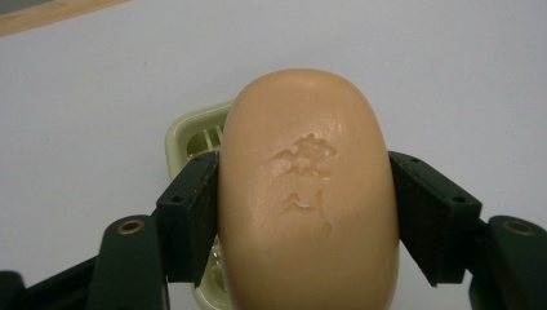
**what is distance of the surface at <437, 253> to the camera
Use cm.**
6.9

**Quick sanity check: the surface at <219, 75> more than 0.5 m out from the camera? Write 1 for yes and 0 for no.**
0

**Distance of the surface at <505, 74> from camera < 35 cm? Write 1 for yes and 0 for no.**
1

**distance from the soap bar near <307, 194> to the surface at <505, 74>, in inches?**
9.4

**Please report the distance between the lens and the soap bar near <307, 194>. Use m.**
0.074

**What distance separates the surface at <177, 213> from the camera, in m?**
0.065

